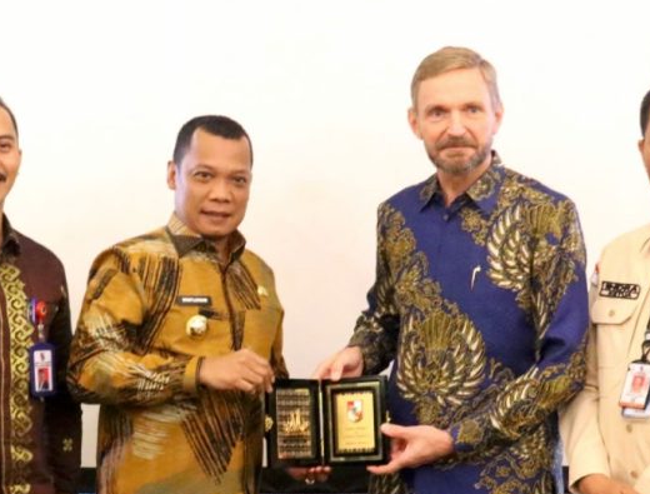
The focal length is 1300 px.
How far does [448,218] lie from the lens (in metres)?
3.09

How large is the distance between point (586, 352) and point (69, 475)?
125 centimetres

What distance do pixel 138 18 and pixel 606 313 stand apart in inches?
74.4

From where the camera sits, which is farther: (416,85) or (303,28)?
(303,28)

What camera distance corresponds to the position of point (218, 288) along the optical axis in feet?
10.1

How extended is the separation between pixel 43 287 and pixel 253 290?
1.66 ft

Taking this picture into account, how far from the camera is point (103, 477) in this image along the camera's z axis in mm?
3025

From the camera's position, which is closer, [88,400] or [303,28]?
[88,400]

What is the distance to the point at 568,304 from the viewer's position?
2.94 m

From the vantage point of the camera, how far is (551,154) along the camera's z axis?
417cm

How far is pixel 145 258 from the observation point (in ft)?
9.95

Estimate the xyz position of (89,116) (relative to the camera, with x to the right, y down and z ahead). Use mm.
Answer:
(-749, -413, 4110)

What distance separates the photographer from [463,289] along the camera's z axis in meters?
3.01

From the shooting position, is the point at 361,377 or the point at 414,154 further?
the point at 414,154

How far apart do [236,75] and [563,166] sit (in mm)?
1072

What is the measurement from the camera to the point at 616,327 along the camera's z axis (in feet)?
9.73

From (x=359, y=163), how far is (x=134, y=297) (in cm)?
133

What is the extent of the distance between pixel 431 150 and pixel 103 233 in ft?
4.69

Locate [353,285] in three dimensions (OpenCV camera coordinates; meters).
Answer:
(0.09, 0.12, 4.14)

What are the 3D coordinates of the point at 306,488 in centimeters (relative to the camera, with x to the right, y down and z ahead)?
(-6, 75, 401)

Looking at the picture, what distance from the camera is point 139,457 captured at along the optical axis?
117 inches
